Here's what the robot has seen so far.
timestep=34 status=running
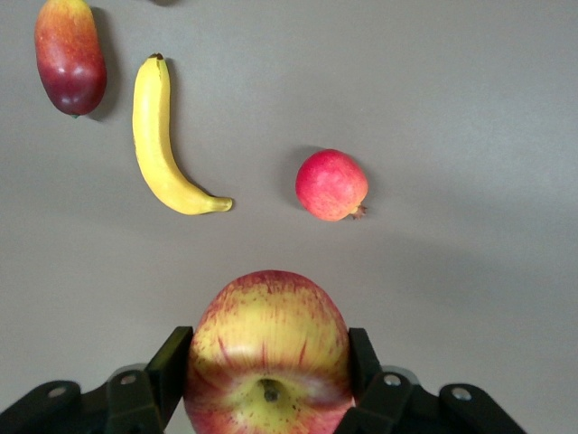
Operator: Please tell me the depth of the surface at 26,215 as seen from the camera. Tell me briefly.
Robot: Roughly 18.6in from the viewpoint.
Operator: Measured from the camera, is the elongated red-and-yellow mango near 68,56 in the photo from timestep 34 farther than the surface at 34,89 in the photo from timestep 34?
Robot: No
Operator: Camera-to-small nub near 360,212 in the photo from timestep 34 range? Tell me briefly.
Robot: Estimated at 15.5in.
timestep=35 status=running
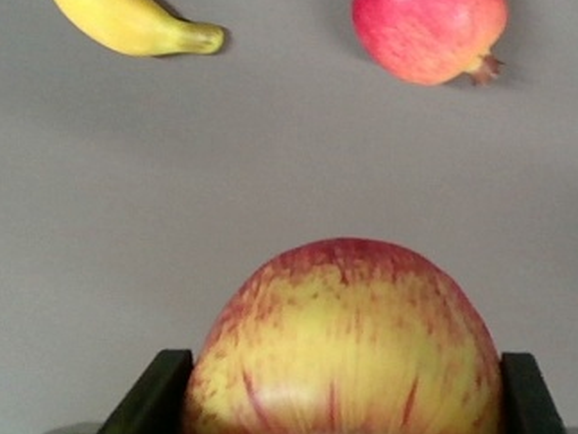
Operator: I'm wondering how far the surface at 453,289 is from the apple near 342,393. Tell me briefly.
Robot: roughly 1.6in
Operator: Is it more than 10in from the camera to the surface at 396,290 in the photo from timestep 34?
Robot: Yes
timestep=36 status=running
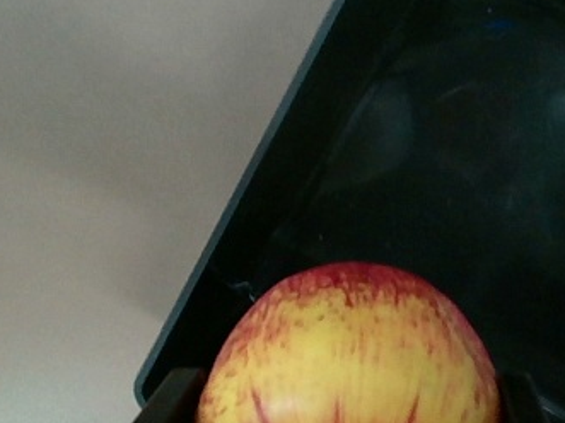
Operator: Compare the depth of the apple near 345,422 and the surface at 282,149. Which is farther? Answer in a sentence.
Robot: I think the surface at 282,149.
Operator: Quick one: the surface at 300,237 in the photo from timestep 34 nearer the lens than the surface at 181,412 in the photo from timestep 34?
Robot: Yes
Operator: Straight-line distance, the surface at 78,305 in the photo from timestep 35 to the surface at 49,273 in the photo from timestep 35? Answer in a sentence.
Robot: That's roughly 1.2in.
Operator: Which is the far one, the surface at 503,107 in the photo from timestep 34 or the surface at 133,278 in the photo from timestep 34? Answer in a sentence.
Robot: The surface at 133,278 in the photo from timestep 34 is deeper.
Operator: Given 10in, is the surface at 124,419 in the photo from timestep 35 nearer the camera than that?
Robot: Yes
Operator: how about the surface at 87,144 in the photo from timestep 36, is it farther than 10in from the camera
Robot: Yes
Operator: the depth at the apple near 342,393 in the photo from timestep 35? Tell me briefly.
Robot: Approximately 5.0in.
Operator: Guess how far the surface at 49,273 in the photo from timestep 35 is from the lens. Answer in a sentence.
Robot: The camera is 20.3in from the surface at 49,273 in the photo from timestep 35.
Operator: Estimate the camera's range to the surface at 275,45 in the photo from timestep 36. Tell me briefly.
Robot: Roughly 13.3in.
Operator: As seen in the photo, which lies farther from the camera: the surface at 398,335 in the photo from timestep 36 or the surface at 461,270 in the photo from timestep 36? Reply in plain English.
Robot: The surface at 461,270 in the photo from timestep 36, I'd say.
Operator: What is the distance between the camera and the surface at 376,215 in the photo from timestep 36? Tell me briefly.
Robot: Roughly 13.8in from the viewpoint.
